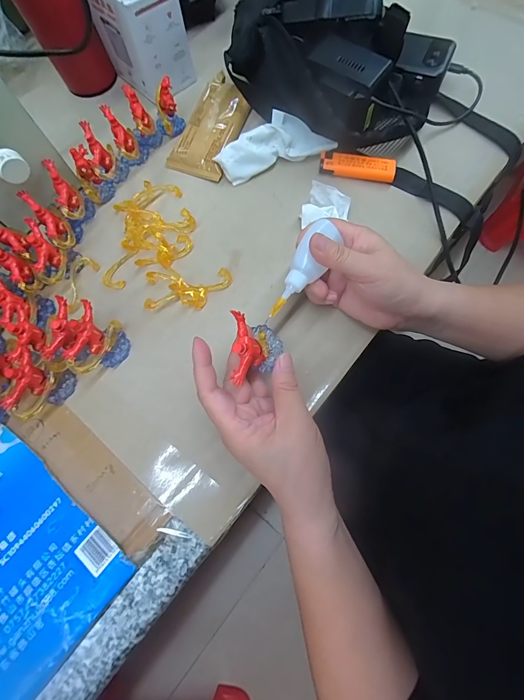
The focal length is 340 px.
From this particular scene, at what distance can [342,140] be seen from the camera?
340 millimetres

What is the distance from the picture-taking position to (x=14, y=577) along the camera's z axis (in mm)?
274

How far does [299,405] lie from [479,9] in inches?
23.52

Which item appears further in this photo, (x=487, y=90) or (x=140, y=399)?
(x=487, y=90)

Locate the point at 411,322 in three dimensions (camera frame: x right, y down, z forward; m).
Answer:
(0.131, -0.025, 0.289)

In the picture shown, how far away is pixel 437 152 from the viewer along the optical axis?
14.05 inches

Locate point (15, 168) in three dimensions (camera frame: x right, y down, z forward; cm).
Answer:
(-21.3, -15.8, 29.4)

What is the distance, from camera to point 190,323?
317mm

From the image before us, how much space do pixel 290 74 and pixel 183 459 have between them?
0.378 meters

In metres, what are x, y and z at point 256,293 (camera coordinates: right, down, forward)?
(-0.005, -0.055, 0.321)

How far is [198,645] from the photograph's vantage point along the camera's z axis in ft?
2.954

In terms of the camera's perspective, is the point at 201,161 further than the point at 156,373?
Yes

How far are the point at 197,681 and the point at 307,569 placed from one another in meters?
0.894

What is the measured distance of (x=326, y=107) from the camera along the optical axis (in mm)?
320

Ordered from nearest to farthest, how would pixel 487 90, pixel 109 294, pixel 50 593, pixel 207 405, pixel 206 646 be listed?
1. pixel 207 405
2. pixel 50 593
3. pixel 109 294
4. pixel 487 90
5. pixel 206 646

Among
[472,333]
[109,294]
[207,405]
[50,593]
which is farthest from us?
[109,294]

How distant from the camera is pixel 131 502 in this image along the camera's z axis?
286 mm

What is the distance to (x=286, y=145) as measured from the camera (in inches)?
13.61

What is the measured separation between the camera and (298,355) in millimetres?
310

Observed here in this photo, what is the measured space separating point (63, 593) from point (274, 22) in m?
0.533

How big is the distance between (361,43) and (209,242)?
0.255 m

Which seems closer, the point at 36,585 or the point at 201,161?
the point at 36,585

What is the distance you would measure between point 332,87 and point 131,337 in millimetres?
306
